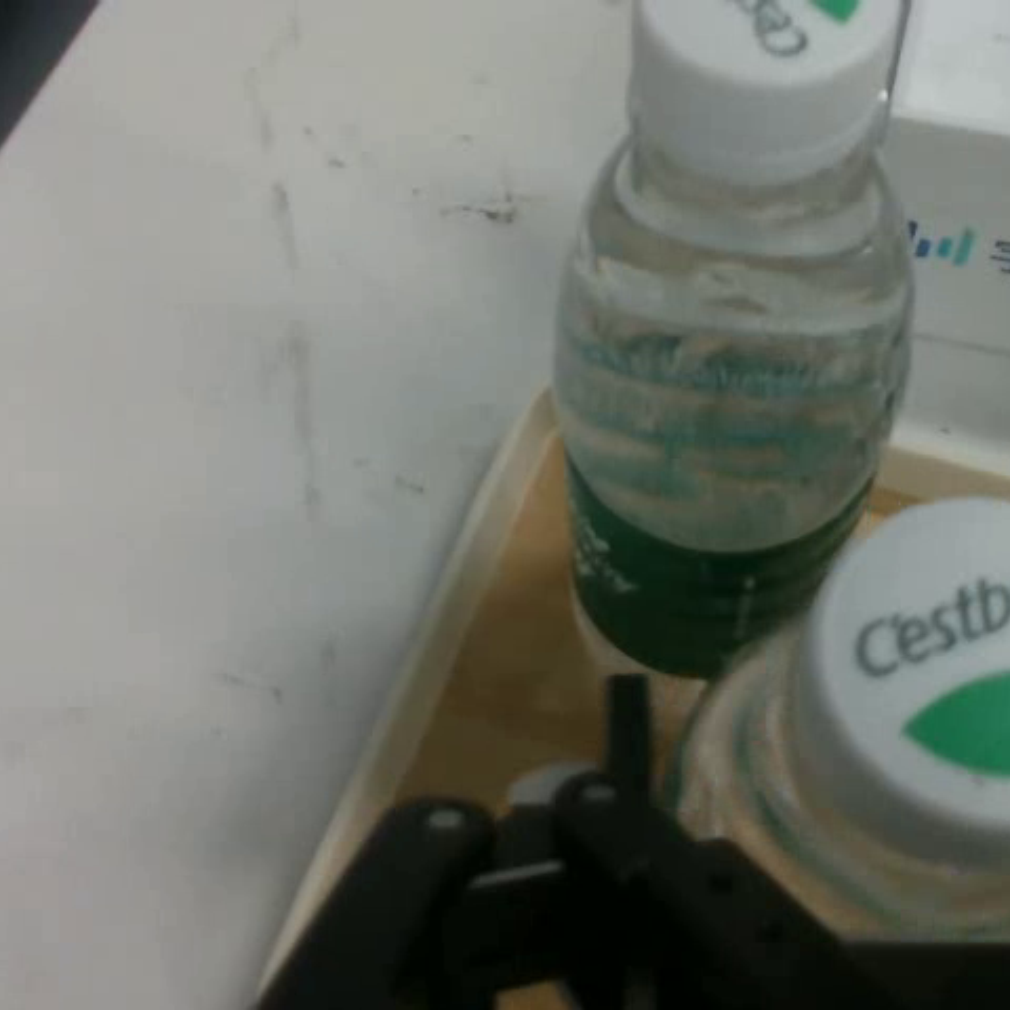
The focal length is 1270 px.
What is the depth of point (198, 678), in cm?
31.7
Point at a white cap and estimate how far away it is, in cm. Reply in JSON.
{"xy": [754, 93], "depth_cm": 14.9}
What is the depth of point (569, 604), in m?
0.322
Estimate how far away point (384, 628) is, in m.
0.322
